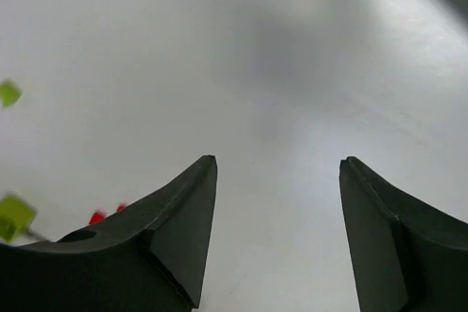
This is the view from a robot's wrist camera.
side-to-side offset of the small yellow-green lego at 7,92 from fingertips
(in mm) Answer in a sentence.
For the fingers to line up with the small yellow-green lego at 7,92, the hand should shift 240 mm to the left.
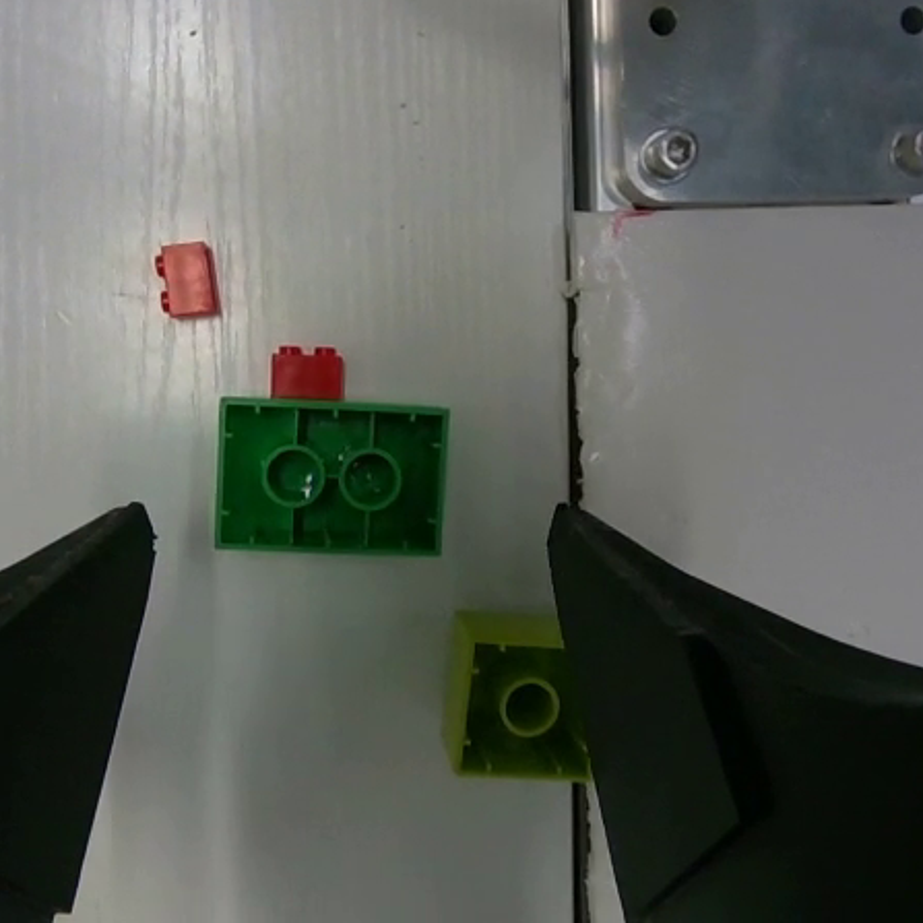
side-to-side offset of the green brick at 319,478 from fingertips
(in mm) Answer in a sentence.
For the fingers to line up with the green brick at 319,478, the hand should shift 7 mm to the left.
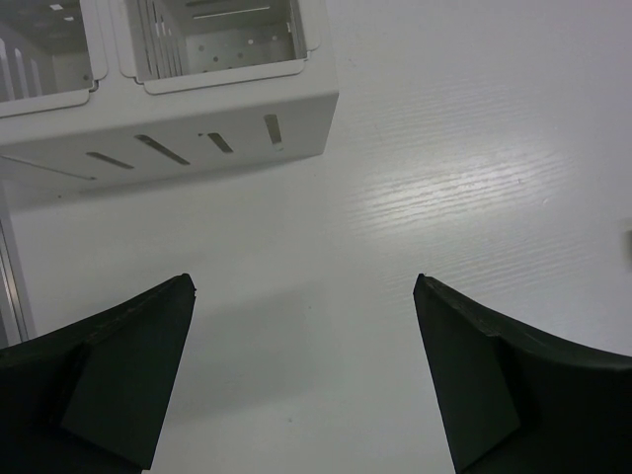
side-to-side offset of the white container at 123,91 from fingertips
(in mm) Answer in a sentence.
For the fingers to line up with the white container, the hand should shift 76 mm to the left.
